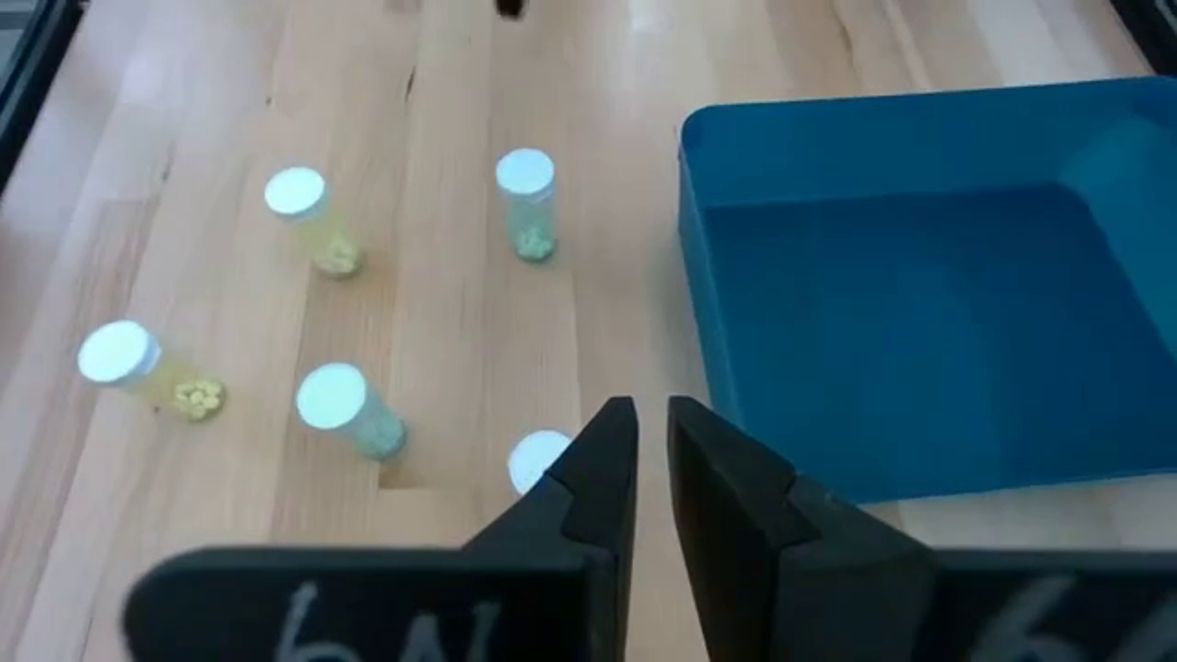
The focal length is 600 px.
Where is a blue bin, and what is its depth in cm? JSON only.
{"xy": [929, 232], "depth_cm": 33.1}
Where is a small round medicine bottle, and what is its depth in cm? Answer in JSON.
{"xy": [297, 190], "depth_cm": 26.6}
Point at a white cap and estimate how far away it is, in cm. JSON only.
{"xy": [120, 350], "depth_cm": 22.6}
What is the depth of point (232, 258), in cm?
31.7
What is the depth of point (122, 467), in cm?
26.4
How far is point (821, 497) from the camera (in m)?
0.069
